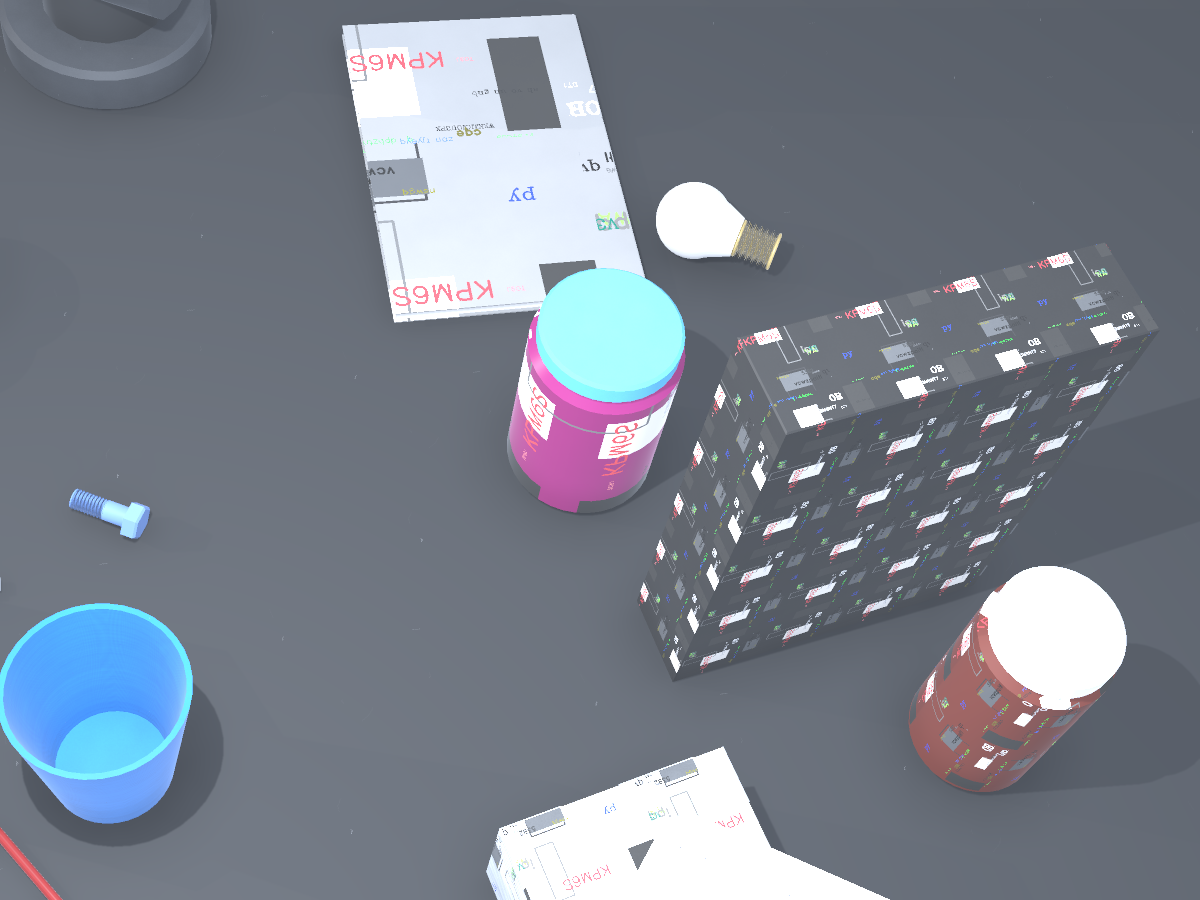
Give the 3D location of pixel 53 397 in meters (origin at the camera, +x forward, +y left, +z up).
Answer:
(1.057, 0.319, 0.031)

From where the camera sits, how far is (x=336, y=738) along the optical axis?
977 millimetres

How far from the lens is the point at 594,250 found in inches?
45.59

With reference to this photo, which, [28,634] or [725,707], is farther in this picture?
[725,707]

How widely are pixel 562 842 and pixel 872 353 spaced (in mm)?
286

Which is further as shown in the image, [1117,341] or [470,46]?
[470,46]

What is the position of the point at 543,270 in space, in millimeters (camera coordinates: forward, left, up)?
(1144, 36, 114)

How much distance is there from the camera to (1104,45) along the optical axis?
4.388 ft

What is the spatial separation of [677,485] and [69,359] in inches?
14.54

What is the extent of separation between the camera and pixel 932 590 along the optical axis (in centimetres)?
106.2

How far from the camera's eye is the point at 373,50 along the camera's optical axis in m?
1.22

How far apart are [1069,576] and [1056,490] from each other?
212mm

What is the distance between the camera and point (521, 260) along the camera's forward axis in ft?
3.76

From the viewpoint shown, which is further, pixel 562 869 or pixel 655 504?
pixel 655 504

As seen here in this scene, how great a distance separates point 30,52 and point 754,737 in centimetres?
62.1

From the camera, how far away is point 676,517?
947 mm

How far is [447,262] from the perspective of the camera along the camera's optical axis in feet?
3.73
